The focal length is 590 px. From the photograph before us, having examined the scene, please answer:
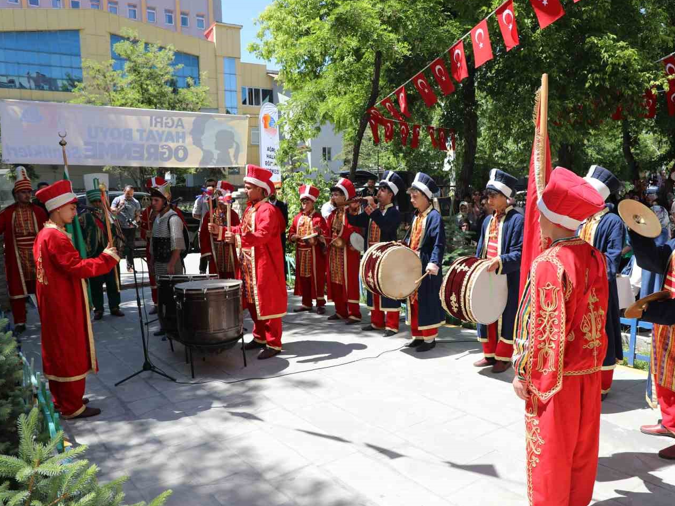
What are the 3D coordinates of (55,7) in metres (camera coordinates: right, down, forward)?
(-21.09, -18.41, 44.83)

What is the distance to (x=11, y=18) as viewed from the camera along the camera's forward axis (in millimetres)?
37586

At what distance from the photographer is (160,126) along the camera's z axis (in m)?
7.19

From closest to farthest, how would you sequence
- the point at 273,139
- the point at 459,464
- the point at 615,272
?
the point at 459,464, the point at 615,272, the point at 273,139

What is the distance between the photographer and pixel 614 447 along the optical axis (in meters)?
4.51

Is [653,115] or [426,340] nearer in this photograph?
[426,340]

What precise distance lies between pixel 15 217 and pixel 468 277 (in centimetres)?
681

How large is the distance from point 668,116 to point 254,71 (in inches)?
1387

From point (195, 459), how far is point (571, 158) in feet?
63.1

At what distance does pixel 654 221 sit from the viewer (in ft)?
13.7

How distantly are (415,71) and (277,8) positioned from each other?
3607 millimetres

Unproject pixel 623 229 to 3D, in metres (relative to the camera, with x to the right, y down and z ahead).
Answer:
(2.91, -0.24, 5.88)

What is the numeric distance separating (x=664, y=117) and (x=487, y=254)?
1698 cm

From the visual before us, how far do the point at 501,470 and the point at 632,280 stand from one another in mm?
5145

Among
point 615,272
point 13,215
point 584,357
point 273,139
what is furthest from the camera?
point 273,139

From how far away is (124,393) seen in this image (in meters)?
6.16

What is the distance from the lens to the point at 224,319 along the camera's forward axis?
650 centimetres

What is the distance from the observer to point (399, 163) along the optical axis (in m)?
31.7

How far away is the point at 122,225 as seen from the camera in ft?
36.2

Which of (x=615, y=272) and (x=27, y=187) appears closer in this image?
(x=615, y=272)

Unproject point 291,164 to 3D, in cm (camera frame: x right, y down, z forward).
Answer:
(-119, -229, 1524)

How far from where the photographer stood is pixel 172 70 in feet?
94.9

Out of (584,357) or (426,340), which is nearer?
(584,357)
